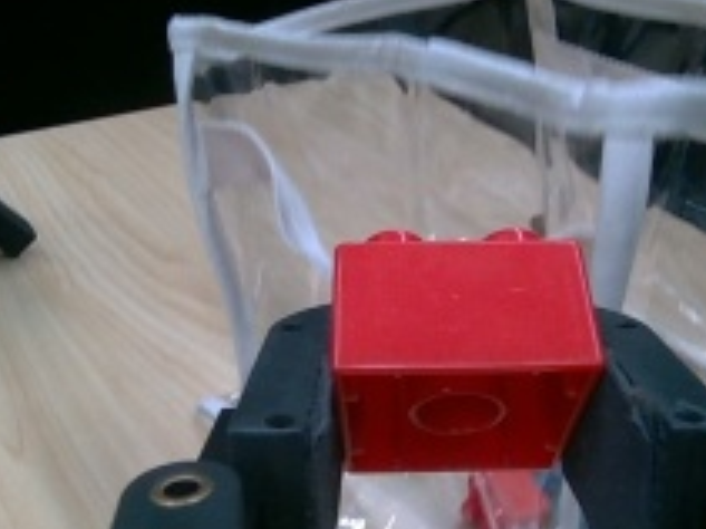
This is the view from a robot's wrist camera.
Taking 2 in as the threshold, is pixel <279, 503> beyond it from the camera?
yes
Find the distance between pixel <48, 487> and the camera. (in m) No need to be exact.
0.31 m
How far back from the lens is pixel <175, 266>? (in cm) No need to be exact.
45 cm
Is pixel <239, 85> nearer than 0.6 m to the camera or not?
yes
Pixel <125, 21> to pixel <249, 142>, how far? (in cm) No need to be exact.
121 cm
